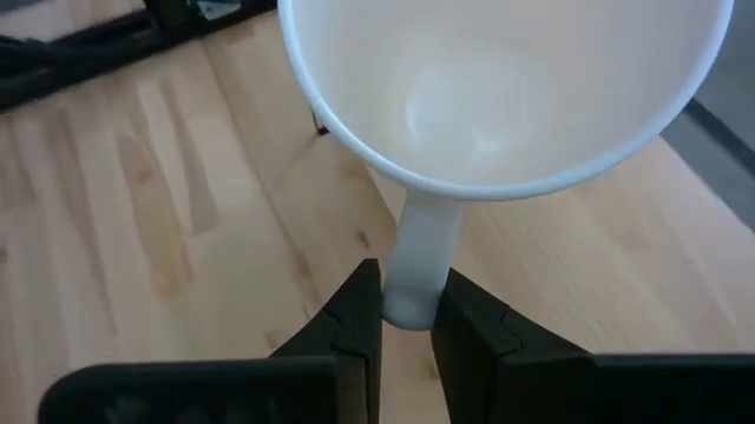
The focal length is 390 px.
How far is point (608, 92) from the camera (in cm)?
10.3
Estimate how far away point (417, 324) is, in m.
0.090
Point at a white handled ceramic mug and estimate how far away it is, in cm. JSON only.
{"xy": [555, 60], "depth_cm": 11.8}
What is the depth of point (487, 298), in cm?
8.2
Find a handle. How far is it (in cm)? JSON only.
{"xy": [431, 216], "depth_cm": 9.1}
